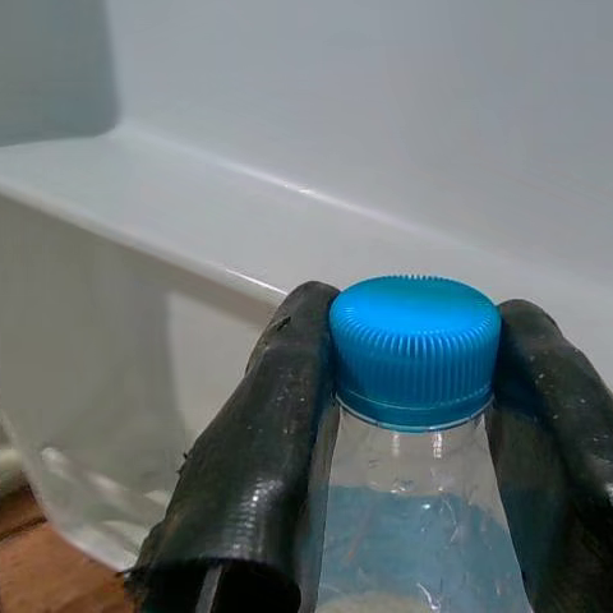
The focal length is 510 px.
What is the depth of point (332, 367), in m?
0.081
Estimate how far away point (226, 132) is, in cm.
23.2
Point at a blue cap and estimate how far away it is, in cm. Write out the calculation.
Location: (414, 345)
Opposite edges: (336, 353), (496, 353)
Apparent size = 496 - 336 = 160 px
True size ≈ 2.6 cm
Depth = focal length × true size / apparent size = 510 × 2.6 / 160 = 8.3 cm
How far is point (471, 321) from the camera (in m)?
0.082
